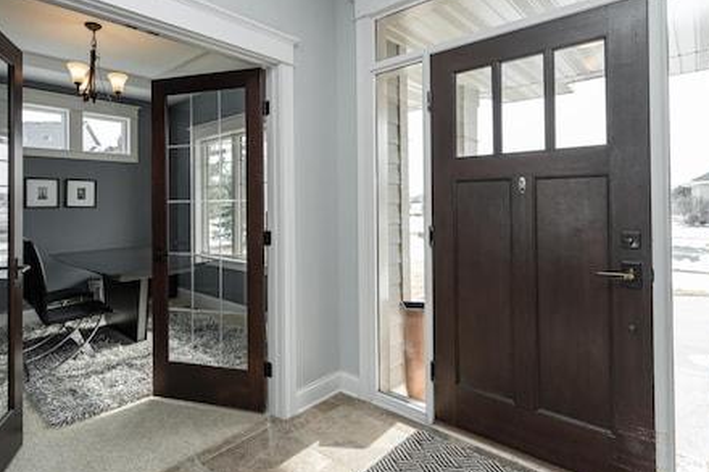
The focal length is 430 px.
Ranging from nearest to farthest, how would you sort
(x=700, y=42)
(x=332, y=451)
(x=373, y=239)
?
(x=700, y=42) < (x=332, y=451) < (x=373, y=239)

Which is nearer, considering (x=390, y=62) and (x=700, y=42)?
(x=700, y=42)

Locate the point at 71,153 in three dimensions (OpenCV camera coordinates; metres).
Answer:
(-3.35, -0.97, 4.61)

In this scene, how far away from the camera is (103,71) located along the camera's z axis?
14.2ft

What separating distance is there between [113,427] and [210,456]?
0.68 metres

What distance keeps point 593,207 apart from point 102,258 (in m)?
4.23

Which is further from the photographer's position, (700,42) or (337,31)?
(337,31)

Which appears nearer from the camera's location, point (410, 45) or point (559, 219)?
point (559, 219)

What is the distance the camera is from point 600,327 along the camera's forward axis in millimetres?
2173

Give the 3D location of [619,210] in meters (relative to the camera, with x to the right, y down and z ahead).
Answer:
(1.13, -0.13, 2.07)

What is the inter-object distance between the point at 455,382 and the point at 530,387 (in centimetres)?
41

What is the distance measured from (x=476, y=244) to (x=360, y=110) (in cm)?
111

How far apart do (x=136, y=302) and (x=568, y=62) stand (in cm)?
375

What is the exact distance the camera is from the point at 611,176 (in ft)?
6.80

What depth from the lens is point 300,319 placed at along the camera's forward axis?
9.23 ft

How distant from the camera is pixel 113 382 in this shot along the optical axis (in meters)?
3.00

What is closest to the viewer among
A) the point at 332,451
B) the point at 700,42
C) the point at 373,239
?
the point at 700,42

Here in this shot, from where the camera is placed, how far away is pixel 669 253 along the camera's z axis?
2018 millimetres

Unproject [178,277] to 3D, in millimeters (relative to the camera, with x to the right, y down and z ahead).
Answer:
(-1185, 276, 2772)

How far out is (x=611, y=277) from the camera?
2.11 meters

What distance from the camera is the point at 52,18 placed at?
3.04m

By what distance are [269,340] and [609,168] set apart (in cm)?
202

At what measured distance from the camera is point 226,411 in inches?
108
